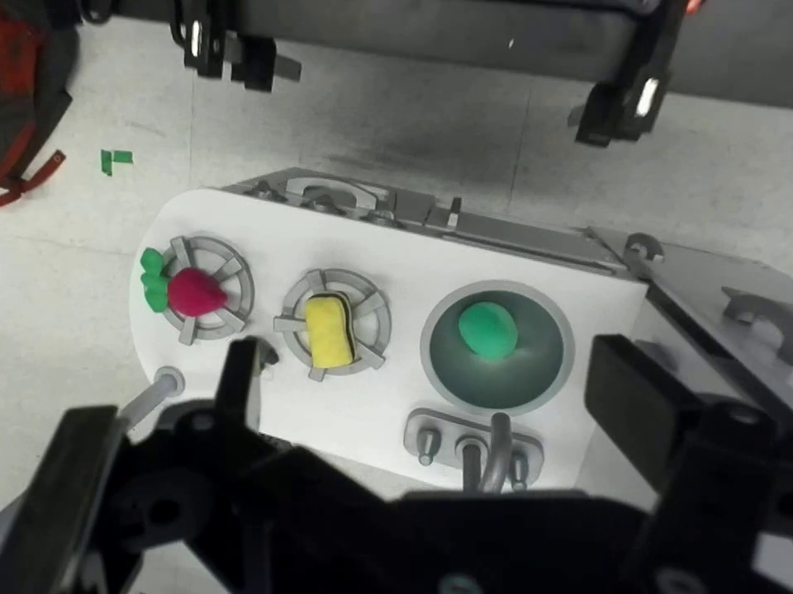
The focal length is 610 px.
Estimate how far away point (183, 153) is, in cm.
124.2
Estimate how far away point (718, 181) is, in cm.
96.4
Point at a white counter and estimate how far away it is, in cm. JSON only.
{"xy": [400, 273], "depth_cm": 68.1}
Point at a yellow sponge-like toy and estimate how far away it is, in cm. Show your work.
Position in the image: (328, 332)
Edge pixels: (323, 294), (334, 367)
Size in pixels = √((334 − 323)² + (367 − 294)²) = 74 px
Real size ≈ 8.2 cm
Distance from the camera = focal length × real size / size in pixels = 610 × 8.2 / 74 = 67.6 cm
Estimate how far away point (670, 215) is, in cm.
99.4
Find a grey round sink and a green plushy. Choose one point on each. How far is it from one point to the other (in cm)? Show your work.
Grey round sink: pixel (533, 368), depth ≈ 66.9 cm
Green plushy: pixel (487, 330), depth ≈ 67.1 cm
Difference across the image ≈ 6.5 cm
Depth difference = 67.1 − 66.9 = 0.2 cm
Straight-line distance = √(difference across the image² + depth difference²) = √(6.5² + 0.2²) = 6.5 cm
